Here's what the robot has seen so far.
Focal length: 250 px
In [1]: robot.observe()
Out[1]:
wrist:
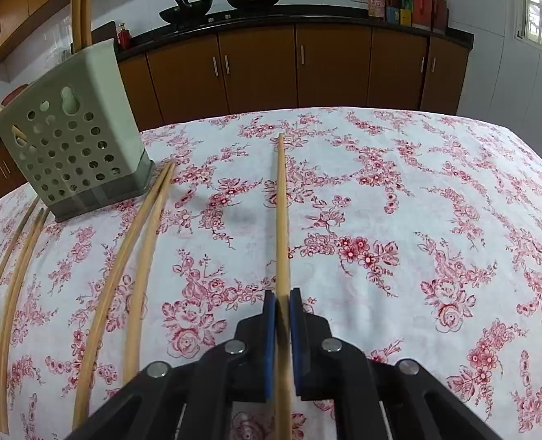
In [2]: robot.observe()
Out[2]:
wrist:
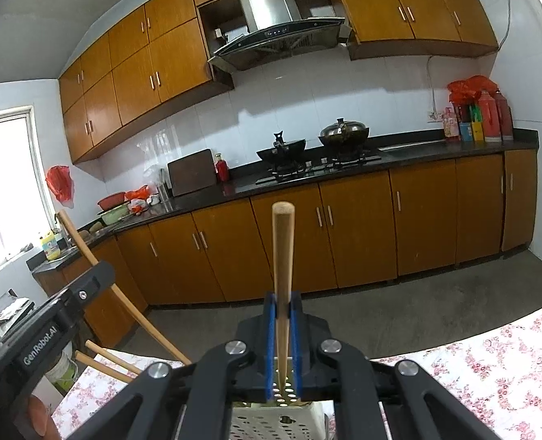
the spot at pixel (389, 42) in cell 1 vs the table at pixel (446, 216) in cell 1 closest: table at pixel (446, 216) in cell 1
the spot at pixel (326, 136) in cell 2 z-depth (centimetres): 136.1
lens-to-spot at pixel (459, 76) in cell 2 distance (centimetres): 125.7
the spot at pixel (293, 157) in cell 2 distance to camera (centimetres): 142.3
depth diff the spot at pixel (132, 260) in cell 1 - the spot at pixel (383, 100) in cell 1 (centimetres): -109.2
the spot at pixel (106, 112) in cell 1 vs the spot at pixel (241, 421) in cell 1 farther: spot at pixel (106, 112) in cell 1
